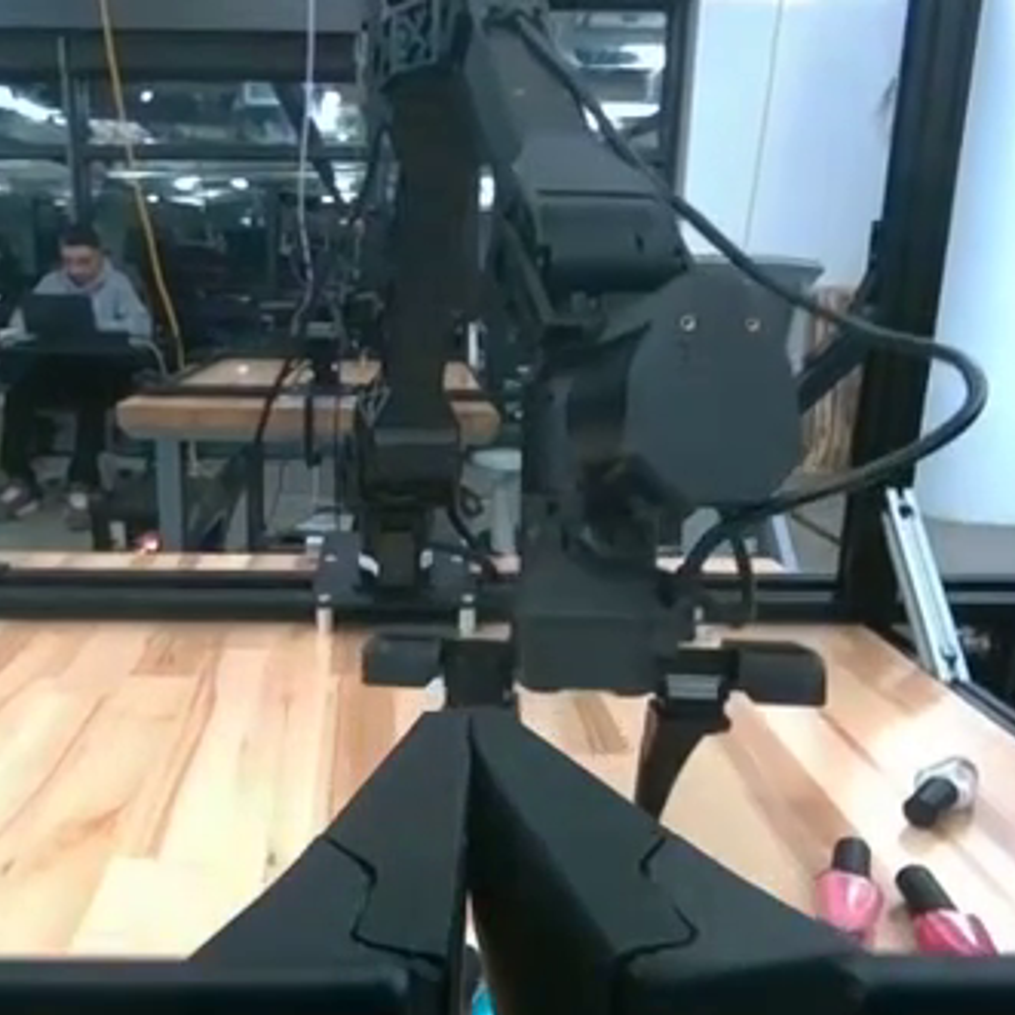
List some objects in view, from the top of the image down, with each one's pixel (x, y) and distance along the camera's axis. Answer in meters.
1. laptop: [47, 317]; 3.539 m
2. clear bottle with black cap: [942, 789]; 0.491 m

